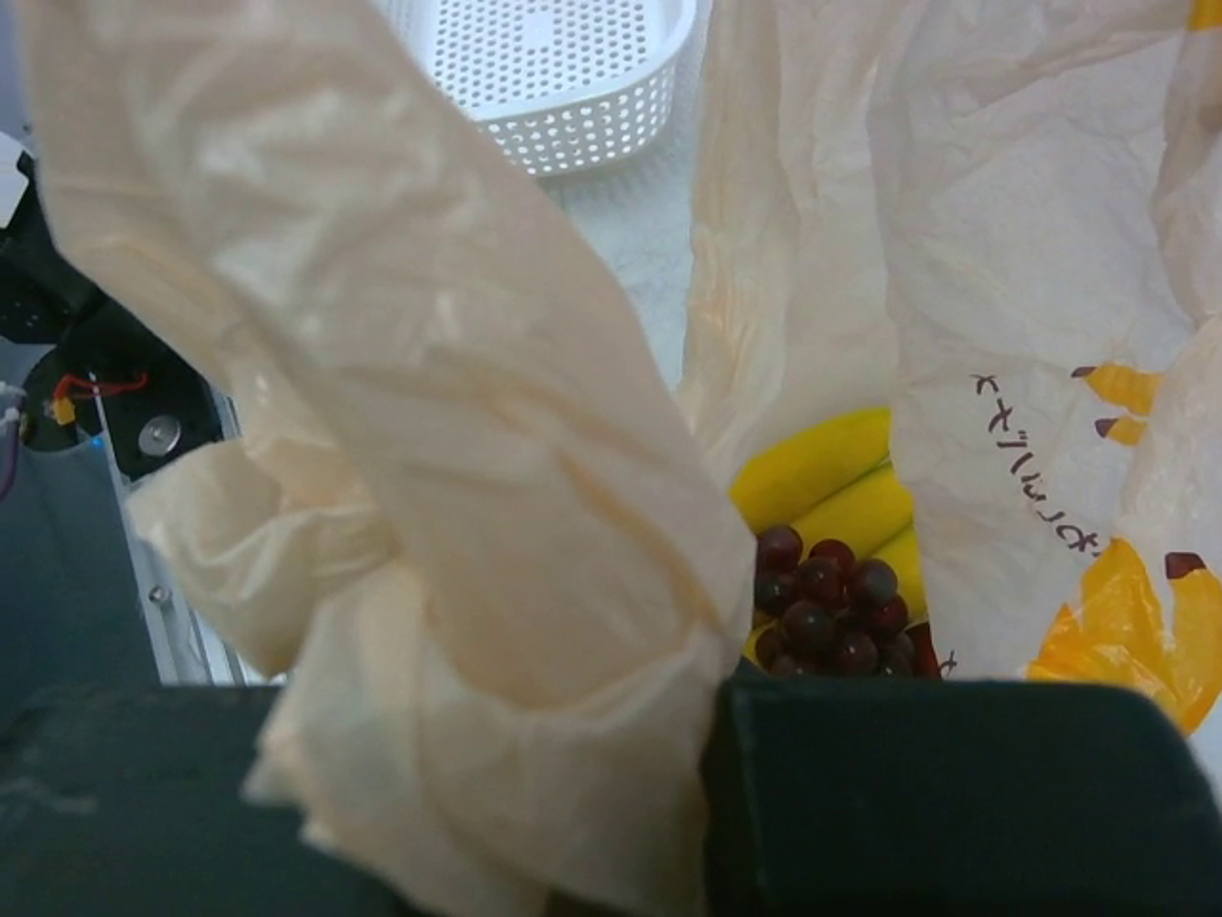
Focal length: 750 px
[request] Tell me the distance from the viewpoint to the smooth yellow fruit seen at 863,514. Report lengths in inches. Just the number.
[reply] 15.2
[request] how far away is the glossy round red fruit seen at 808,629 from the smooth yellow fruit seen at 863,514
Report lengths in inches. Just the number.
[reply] 3.2
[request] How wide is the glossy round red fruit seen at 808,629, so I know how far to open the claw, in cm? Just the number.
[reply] 2.4
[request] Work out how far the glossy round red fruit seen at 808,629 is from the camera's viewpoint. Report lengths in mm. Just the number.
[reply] 335
